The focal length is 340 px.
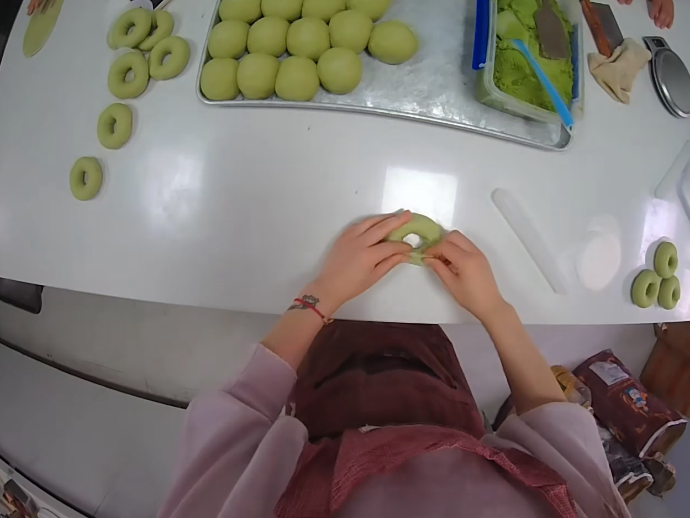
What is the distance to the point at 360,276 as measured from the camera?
1.440 feet

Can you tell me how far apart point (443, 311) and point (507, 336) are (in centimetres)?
14.1

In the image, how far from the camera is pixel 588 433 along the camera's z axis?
26.8cm

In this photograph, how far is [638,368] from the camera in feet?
4.559

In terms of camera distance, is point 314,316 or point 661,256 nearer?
point 314,316

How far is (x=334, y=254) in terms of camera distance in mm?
454

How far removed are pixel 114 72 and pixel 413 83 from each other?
495mm

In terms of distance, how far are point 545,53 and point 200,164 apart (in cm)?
53.7

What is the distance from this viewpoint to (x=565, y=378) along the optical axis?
4.166 ft

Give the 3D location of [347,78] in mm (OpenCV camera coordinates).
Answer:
(-1, -251, 427)

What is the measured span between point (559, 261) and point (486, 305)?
20.1 centimetres

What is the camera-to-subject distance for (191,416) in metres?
0.295

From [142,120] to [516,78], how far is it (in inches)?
23.09

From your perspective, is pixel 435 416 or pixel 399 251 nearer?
pixel 435 416

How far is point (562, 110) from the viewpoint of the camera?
0.365 metres

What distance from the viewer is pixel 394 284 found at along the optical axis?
0.503 m

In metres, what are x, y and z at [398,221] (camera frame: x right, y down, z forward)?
(0.072, -0.052, 0.458)

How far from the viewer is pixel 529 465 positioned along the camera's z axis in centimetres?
23.2

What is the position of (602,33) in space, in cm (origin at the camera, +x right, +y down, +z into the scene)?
(47.4, -44.3, 39.6)

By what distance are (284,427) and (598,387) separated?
5.036ft
